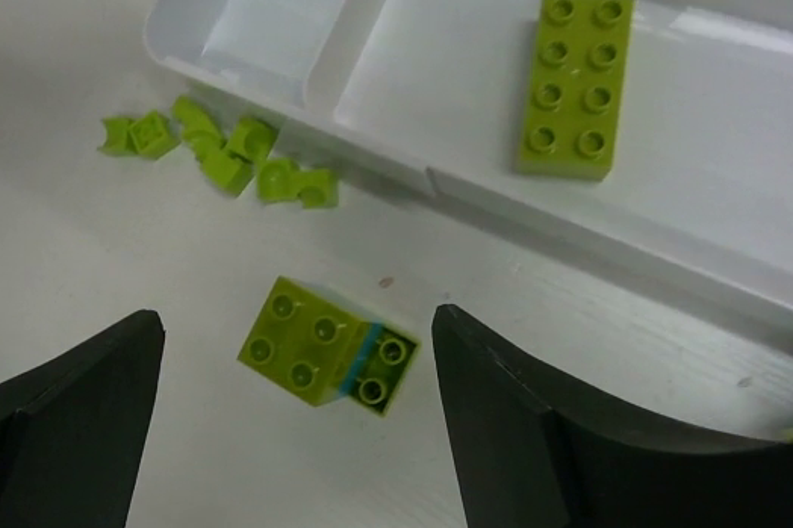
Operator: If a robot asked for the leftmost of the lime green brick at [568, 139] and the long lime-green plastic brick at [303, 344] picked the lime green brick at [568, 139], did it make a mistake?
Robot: Yes.
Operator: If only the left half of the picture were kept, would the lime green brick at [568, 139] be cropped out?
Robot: Yes.
